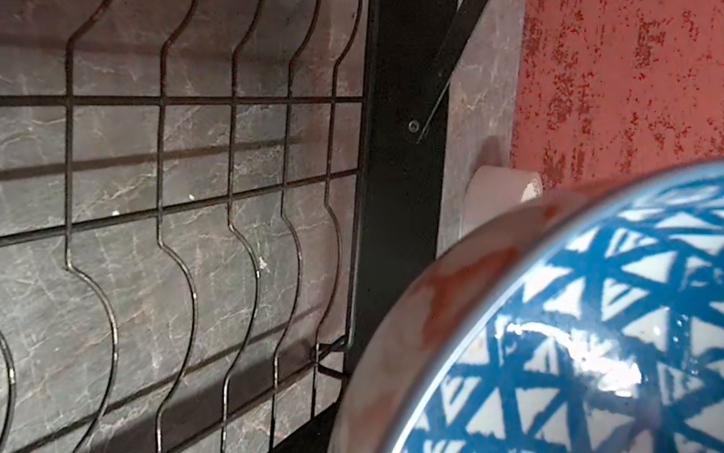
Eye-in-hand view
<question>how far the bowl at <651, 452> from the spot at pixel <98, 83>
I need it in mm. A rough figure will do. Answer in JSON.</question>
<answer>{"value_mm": 196}</answer>
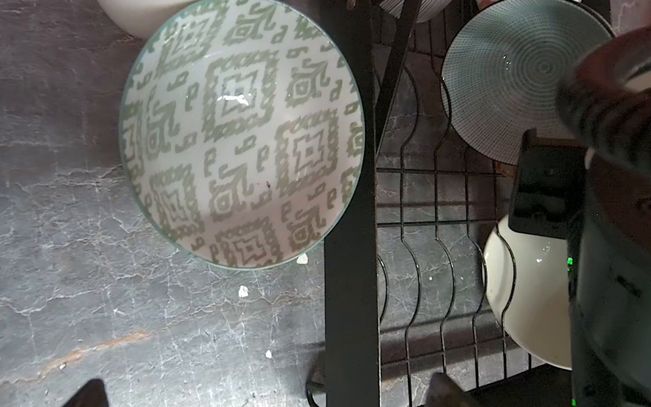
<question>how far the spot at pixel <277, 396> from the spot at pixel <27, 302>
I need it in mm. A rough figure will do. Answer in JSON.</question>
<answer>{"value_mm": 162}</answer>
